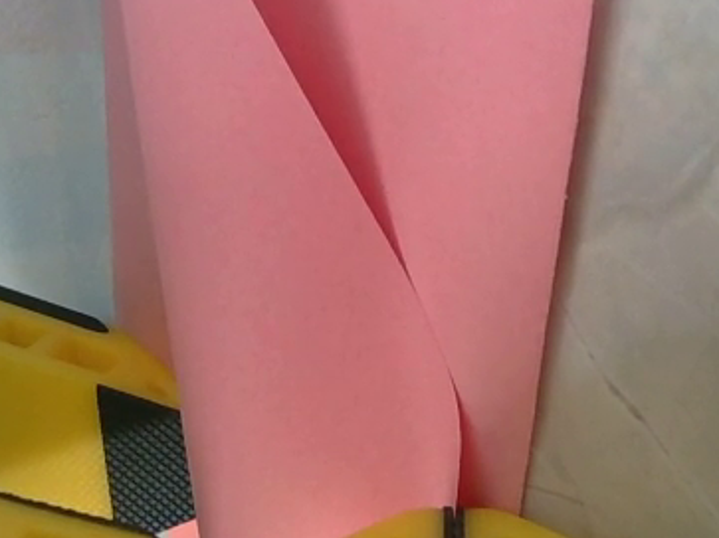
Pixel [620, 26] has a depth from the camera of 0.067 meters.
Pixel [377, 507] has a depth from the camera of 0.099 meters.
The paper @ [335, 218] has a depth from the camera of 0.092 meters.
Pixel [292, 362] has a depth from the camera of 0.100 meters.
